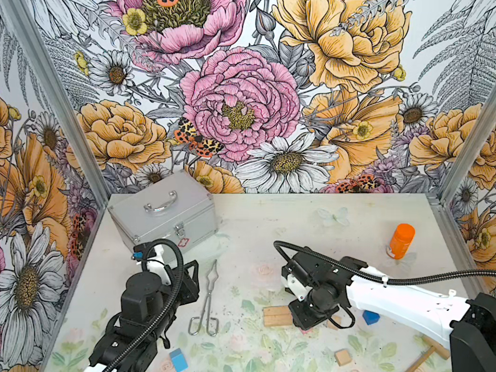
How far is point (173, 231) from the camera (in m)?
0.986
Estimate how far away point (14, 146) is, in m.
0.810
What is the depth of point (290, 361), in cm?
87.5
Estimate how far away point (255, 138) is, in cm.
108.9
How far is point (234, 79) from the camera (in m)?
0.953
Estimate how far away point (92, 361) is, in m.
0.543
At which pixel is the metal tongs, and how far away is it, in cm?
(212, 322), 93.2 cm
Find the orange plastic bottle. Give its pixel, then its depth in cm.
(404, 233), 101.5 cm
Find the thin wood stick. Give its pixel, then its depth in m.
(411, 368), 0.859 m
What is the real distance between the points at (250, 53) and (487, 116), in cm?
69.3
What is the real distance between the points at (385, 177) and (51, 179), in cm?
102.5
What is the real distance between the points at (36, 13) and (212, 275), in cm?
75.8
